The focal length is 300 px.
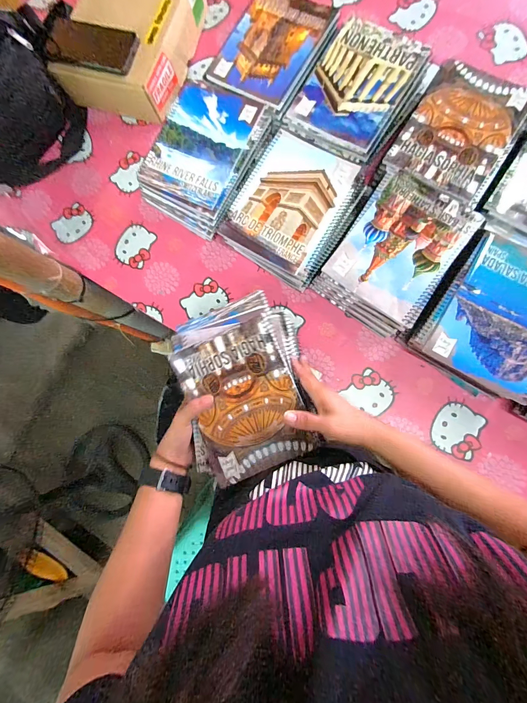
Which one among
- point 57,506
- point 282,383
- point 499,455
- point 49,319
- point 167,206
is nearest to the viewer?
point 282,383

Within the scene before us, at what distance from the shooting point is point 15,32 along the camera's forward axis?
48.8cm

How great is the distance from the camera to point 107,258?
1.863 ft

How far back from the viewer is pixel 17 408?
1639 mm

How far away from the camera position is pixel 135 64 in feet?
1.700

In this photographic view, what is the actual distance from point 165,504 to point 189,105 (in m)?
0.628

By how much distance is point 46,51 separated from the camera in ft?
1.721

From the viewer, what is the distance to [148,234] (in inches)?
22.26

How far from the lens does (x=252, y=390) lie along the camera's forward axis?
0.413 m

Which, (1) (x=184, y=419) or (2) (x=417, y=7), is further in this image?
(2) (x=417, y=7)

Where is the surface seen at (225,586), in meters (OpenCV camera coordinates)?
(-0.026, 0.162, 0.205)

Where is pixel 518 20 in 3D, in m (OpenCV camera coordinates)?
(0.456, -0.592, 0.531)

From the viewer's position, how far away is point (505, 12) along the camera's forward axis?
1.746ft

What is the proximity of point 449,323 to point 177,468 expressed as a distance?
0.436 m

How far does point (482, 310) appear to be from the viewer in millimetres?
422

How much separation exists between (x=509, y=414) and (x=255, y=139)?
23.38 inches

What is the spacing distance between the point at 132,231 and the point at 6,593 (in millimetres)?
983

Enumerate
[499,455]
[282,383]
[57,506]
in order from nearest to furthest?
[282,383], [499,455], [57,506]

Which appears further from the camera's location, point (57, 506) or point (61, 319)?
point (61, 319)

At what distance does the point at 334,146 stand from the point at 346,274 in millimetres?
220

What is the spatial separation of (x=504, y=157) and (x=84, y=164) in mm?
749

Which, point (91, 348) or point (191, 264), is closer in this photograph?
point (191, 264)

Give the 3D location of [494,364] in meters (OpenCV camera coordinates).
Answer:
(0.320, 0.018, 0.412)
